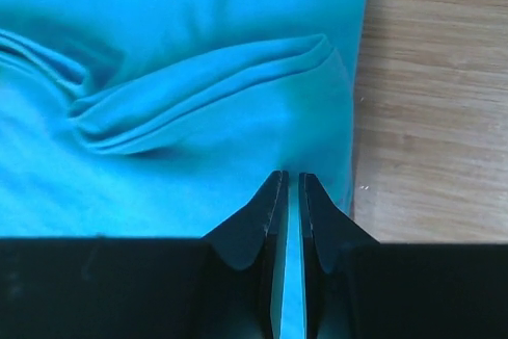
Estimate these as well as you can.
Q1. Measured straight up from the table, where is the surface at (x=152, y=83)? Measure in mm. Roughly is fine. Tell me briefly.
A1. Its height is 15 mm.

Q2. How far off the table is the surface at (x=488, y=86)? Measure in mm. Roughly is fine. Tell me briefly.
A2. Its height is 0 mm.

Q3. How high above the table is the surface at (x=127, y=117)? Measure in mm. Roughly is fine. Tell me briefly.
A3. Its height is 16 mm.

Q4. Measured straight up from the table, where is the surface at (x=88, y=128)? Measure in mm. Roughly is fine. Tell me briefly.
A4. Its height is 17 mm.

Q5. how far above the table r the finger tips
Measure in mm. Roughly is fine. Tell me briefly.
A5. I'd estimate 29 mm.

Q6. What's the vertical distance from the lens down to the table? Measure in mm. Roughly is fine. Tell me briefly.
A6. It's 159 mm up.

